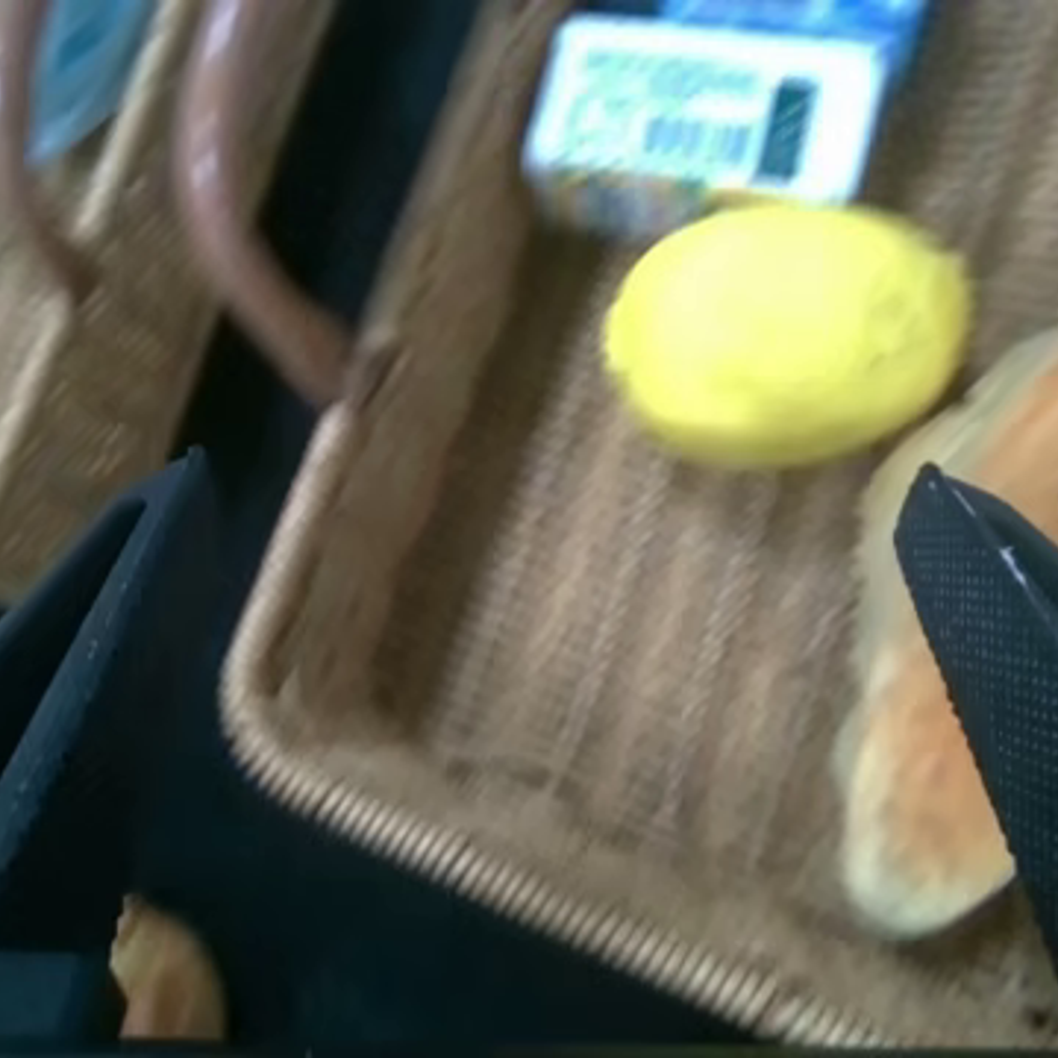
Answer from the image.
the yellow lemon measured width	7.6cm.
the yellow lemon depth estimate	19.9cm.
